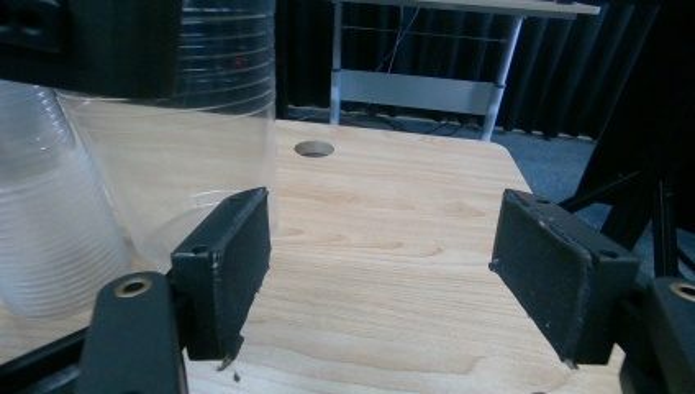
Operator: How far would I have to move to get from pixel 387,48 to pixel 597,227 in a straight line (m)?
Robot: 1.39 metres
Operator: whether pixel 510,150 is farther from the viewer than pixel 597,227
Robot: Yes
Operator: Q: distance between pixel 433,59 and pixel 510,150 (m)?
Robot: 0.67 metres
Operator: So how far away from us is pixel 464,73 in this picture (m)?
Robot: 2.03 metres
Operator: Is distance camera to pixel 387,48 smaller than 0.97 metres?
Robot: No
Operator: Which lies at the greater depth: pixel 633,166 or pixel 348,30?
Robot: Pixel 348,30
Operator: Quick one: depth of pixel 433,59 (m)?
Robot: 2.03 metres
